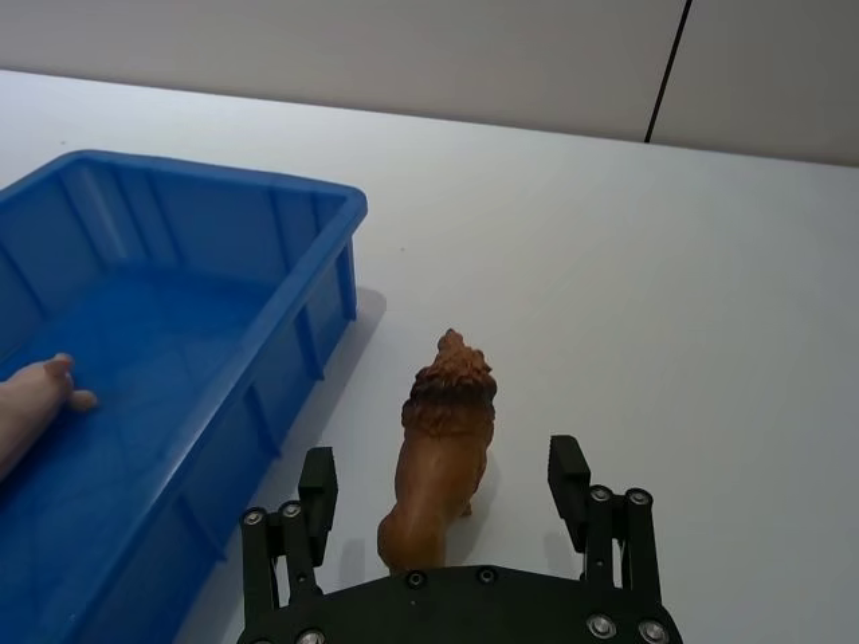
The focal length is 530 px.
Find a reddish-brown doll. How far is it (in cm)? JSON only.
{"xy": [443, 443], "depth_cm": 18.0}
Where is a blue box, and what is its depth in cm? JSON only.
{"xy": [269, 187], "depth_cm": 26.9}
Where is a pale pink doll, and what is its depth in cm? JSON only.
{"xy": [28, 409], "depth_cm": 22.3}
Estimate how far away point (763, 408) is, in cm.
26.5
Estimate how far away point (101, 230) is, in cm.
30.9
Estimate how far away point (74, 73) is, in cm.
56.5
